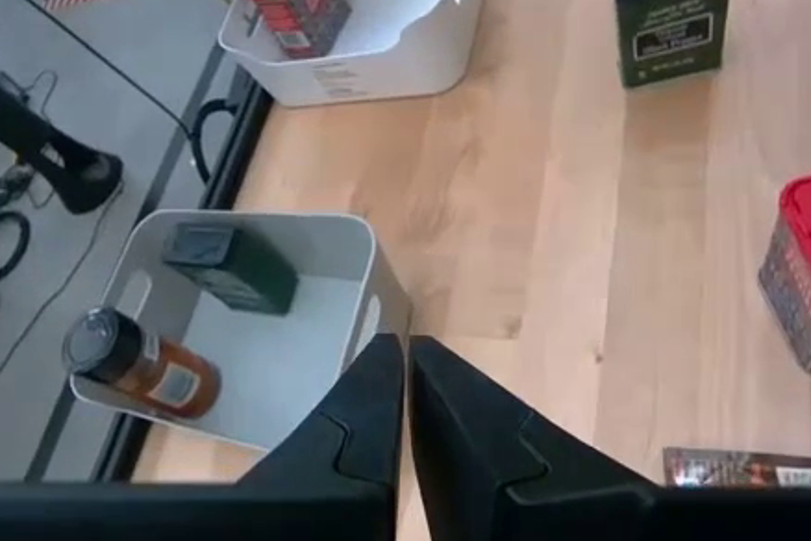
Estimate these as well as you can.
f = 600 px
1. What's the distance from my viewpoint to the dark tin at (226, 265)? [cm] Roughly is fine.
37 cm
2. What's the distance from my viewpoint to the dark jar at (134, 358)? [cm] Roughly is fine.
36 cm
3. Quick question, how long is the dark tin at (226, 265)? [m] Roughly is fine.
0.09 m
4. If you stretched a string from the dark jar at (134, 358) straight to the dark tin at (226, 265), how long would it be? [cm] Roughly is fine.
8 cm
